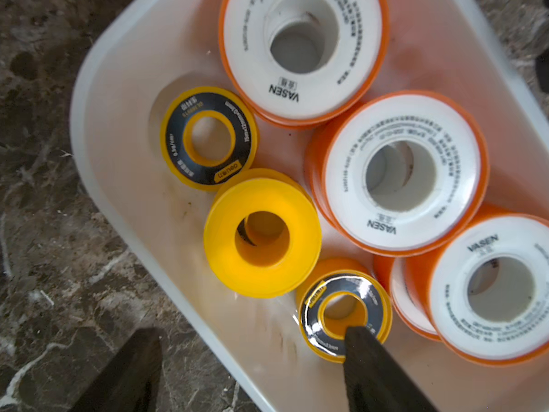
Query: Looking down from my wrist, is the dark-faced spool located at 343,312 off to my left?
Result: no
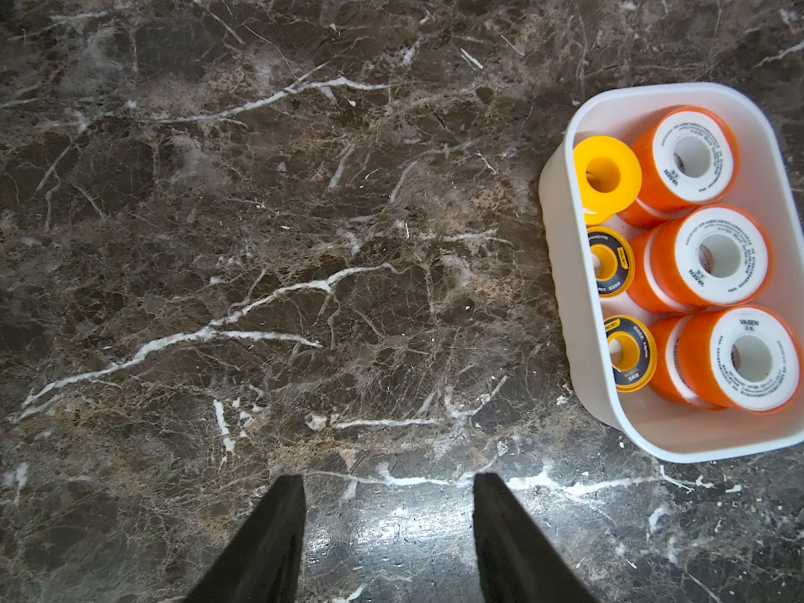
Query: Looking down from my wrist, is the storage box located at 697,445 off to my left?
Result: no
